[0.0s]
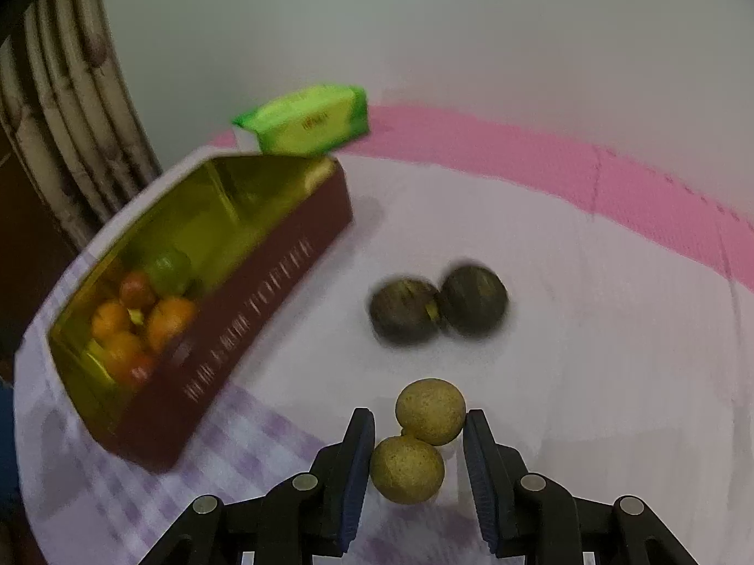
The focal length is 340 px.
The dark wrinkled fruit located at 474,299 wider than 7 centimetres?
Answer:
No
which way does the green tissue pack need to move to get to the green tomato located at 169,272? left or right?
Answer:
Left
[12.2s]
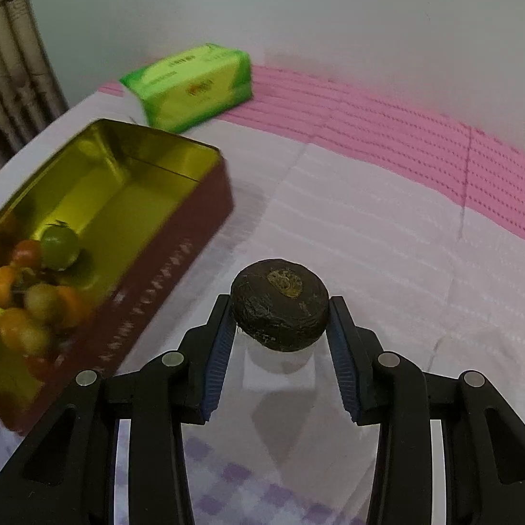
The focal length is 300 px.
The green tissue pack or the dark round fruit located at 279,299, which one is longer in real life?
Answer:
The green tissue pack
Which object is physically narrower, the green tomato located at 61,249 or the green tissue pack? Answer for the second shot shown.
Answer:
The green tomato
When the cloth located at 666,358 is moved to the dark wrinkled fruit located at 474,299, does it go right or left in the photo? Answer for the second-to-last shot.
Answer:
Left
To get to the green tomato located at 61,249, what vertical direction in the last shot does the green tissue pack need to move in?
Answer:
Down
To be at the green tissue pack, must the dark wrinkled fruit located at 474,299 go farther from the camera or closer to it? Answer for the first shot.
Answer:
Farther
